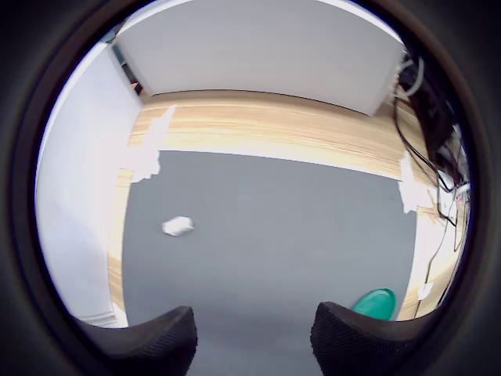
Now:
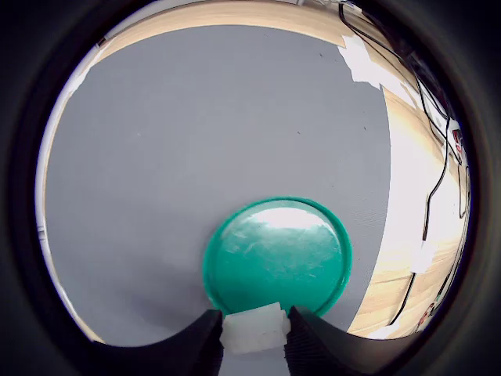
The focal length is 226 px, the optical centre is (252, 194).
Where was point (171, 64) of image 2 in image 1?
[311, 216]
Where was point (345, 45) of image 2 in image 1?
[401, 176]
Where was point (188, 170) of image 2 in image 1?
[336, 289]
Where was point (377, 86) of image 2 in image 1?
[415, 209]
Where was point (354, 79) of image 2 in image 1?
[404, 211]
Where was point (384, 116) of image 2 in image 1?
[415, 230]
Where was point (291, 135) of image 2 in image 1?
[378, 262]
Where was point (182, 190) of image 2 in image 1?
[334, 299]
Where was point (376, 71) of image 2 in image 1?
[416, 192]
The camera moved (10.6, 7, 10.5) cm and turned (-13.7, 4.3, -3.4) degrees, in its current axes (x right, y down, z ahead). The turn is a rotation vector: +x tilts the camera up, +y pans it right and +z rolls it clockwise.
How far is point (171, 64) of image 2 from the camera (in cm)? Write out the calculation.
In image 1: (311, 216)
Lens distortion: too large to triangulate
Depth ≈ 12.4 cm
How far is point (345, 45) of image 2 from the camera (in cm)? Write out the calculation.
In image 1: (401, 176)
Lens distortion: too large to triangulate
Depth ≈ 12.9 cm
